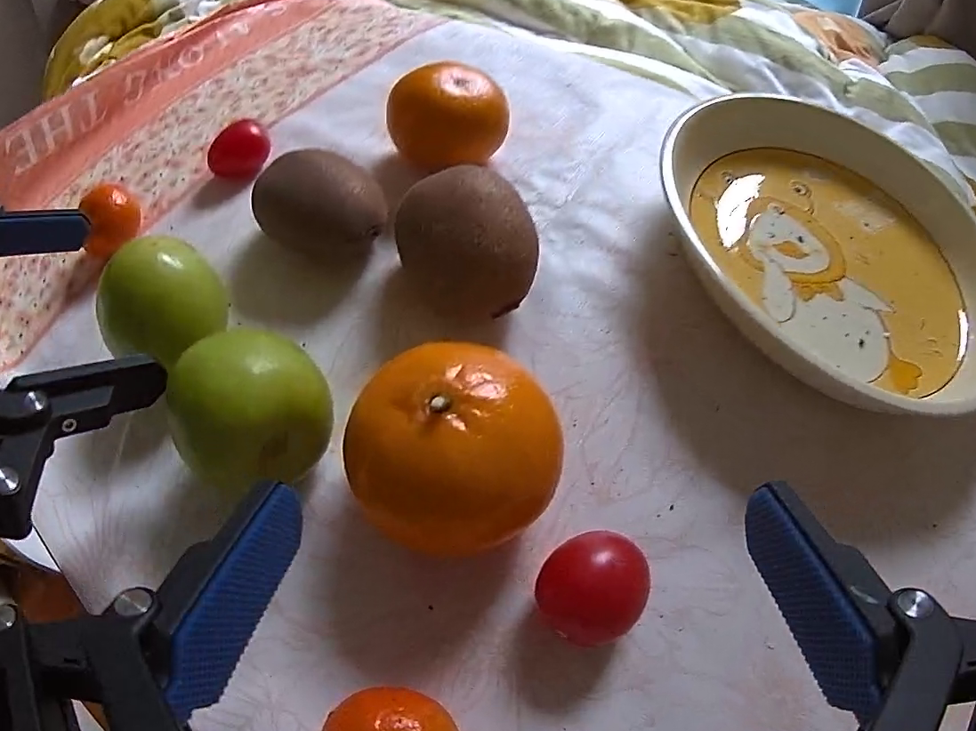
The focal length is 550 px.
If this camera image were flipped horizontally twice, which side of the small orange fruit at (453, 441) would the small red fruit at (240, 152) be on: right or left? left
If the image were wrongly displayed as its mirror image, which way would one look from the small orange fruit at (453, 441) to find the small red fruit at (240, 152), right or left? right
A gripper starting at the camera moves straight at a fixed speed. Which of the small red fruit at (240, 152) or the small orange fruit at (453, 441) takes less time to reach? the small orange fruit
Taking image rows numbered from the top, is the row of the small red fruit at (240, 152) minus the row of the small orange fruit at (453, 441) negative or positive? negative
